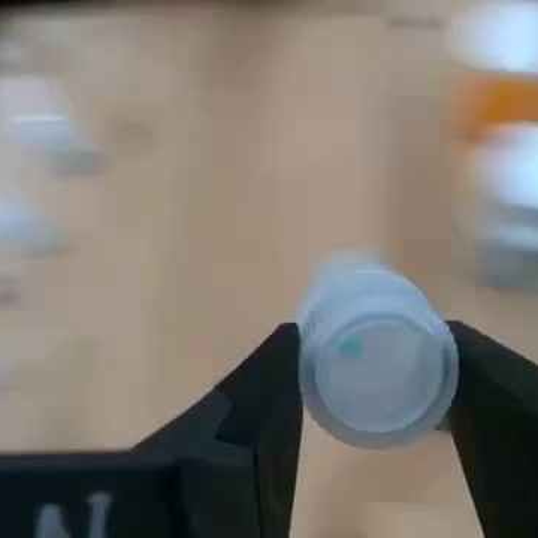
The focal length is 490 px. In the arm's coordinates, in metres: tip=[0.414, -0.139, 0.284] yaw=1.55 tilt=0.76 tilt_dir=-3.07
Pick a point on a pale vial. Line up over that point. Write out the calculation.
Pale vial: at (371, 368)
Spot straight below the gripper: (377, 351)
Gap right in the picture ≈ -0.001 m
Gap up in the picture ≈ -0.006 m
Picture right, in the arm's axes = (cos(yaw), sin(yaw)) = (cos(1.55), sin(1.55)) = (0.021, 1.000)
Picture up, in the arm's axes = (-sin(yaw), cos(yaw)) = (-1.000, 0.021)
Move = gap right × picture right + gap up × picture up = -0.001 × (0.021, 1.000) + (-0.006) × (-1.000, 0.021) = (0.006, -0.001) m
Target = tip + move = (0.414, -0.139) + (0.006, -0.001) = (0.420, -0.140) m
Length of the move = √(0.006² + (-0.001)²) = 0.006 m
Lined up to begin with (within 0.02 m)? 0.006 < 0.02, so yes
